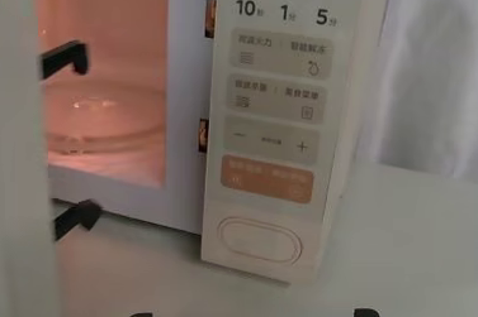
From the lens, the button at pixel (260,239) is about 0.331 m away.
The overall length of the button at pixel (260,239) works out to 0.057 m.
